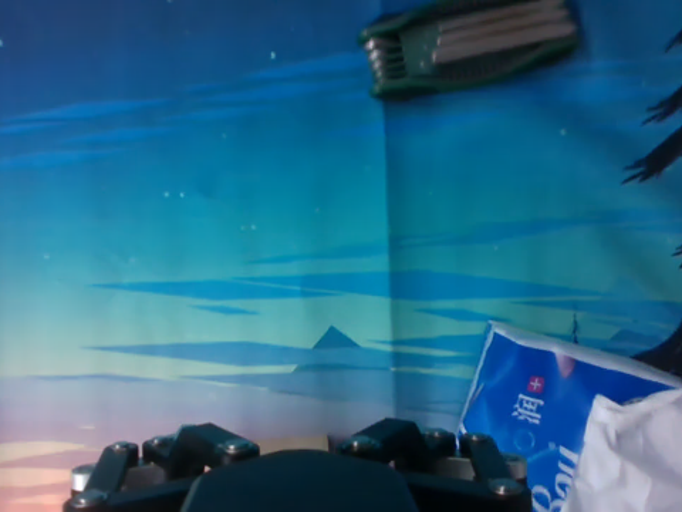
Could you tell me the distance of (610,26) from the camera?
1.147 feet

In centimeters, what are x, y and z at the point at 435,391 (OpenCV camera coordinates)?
(5.1, 7.3, 35.1)

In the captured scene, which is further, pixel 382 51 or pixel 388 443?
pixel 382 51

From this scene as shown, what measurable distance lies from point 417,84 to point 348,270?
4.05 inches

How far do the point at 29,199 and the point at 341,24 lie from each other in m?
0.190

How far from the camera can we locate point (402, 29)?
33.1 centimetres

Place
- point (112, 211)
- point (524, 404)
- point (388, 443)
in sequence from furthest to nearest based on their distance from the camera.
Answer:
point (112, 211), point (524, 404), point (388, 443)

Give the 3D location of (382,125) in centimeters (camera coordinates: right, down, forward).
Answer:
(2.2, -7.0, 34.4)

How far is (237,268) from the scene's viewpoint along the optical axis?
34.2cm

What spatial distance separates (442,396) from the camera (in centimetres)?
35.1

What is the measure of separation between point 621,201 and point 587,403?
0.113 m

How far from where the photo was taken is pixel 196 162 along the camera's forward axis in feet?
1.113

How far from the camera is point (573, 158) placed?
0.351 meters

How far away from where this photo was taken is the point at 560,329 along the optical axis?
354mm

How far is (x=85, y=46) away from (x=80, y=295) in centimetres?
13.2

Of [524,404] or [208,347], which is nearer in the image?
[524,404]

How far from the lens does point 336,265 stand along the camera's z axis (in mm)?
345

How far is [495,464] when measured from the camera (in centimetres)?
13.9

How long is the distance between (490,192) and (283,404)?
0.160 m

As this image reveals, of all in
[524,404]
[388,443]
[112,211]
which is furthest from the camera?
[112,211]

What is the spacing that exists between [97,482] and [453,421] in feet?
0.840

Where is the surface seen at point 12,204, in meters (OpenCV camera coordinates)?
(-0.175, -0.028, 0.334)

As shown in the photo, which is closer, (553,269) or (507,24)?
(507,24)
